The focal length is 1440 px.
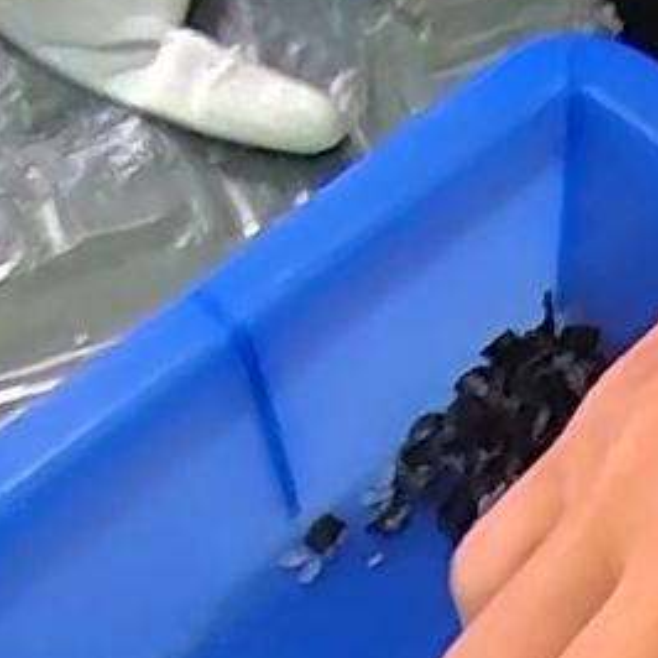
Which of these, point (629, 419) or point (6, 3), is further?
point (6, 3)

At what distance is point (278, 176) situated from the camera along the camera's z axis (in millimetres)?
347

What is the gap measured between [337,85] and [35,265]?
0.282 feet

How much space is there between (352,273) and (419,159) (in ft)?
0.074

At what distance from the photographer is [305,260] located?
0.774 feet

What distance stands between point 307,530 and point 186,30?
0.466ft

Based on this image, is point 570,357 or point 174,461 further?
point 570,357

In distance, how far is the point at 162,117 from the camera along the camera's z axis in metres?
0.355

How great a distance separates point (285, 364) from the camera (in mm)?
246

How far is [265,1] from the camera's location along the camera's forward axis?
1.222 ft

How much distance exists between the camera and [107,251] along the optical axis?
0.340 meters

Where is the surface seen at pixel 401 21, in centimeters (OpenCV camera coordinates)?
(1.9, -7.8, 36.8)

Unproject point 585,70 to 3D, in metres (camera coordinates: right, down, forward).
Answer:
(0.045, -0.046, 0.256)

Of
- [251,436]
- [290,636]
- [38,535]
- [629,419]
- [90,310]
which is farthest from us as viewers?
[90,310]

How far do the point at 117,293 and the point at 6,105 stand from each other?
2.79 inches

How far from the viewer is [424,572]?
0.918 ft

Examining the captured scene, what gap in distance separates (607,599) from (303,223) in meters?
0.087

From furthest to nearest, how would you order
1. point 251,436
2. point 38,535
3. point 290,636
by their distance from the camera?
1. point 290,636
2. point 251,436
3. point 38,535

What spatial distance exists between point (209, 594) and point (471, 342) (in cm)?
7.1

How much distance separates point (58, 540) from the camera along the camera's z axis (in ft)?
0.754

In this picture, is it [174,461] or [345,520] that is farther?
[345,520]

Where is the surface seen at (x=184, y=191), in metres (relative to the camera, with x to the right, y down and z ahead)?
(-0.034, -0.032, 0.345)

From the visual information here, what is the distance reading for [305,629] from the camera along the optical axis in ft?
0.912
